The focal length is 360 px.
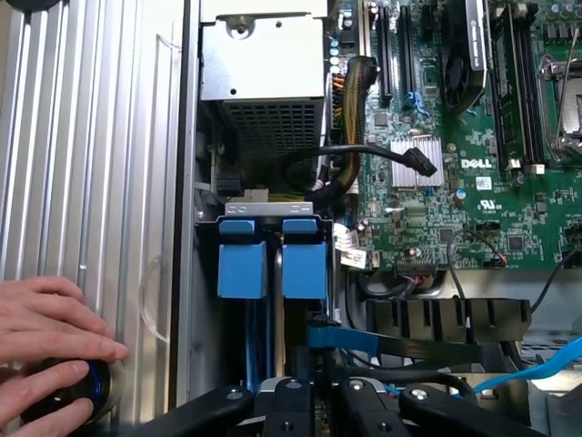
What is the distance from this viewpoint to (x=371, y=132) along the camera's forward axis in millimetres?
327

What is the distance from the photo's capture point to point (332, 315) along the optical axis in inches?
7.10

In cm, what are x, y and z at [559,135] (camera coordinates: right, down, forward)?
(24.1, -7.8, 31.6)

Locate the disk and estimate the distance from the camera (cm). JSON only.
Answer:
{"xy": [259, 340], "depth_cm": 19.4}

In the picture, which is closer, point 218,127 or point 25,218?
point 218,127

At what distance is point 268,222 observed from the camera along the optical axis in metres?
0.184

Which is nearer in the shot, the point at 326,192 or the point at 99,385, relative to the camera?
the point at 326,192

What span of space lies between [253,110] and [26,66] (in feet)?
1.128

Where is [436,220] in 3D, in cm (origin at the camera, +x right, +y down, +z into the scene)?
(12.9, -0.2, 31.3)

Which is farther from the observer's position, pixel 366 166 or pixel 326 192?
pixel 366 166

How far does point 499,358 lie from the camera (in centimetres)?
22.2

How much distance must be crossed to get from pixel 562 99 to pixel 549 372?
9.68 inches

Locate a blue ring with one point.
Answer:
[68,386]

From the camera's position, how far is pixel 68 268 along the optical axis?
34.9 cm

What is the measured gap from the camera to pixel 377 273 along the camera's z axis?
0.313m

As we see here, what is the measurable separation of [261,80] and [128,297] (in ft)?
0.845

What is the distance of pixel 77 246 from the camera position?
1.154 feet

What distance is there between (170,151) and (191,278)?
0.230 m

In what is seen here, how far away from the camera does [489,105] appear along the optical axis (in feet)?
1.066
